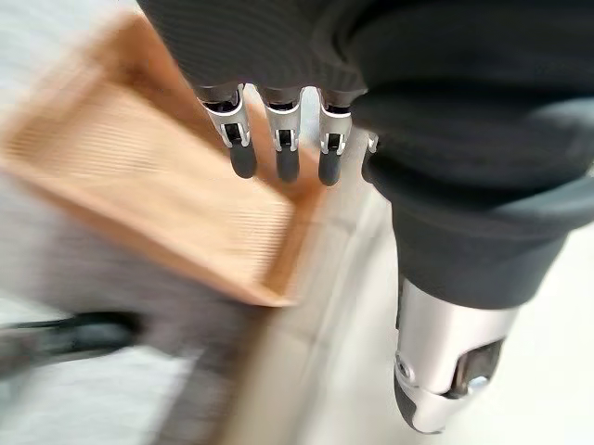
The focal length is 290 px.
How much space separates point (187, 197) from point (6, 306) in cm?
31.6

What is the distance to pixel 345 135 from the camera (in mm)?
147

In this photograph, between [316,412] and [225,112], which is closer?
[225,112]

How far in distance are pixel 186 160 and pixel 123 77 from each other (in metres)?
0.15

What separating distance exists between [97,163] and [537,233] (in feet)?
1.67

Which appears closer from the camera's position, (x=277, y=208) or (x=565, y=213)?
(x=565, y=213)

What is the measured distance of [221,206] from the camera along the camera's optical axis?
0.50 meters

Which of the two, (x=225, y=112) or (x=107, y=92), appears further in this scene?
(x=107, y=92)

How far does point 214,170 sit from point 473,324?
50.3 cm

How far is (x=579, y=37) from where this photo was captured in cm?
3.6

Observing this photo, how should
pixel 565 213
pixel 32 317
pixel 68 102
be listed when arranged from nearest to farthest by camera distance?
pixel 565 213, pixel 68 102, pixel 32 317

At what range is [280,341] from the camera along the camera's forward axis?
1.335 ft

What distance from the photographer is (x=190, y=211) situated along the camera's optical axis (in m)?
0.47

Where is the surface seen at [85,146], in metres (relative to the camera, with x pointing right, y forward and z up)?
(-0.311, 0.409, 0.134)

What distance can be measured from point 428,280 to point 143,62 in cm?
53.6

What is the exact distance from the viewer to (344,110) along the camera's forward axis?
0.419ft

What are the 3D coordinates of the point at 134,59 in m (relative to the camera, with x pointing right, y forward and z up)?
(-0.254, 0.428, 0.269)

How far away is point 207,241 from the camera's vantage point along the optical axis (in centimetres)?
47.6

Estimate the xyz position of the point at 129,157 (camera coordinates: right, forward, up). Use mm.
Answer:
(-267, 439, 126)

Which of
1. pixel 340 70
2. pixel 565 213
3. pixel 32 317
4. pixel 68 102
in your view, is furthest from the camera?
pixel 32 317

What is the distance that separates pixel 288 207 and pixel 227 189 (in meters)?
0.12

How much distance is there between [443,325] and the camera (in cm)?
6.6

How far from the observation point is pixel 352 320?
1.357ft
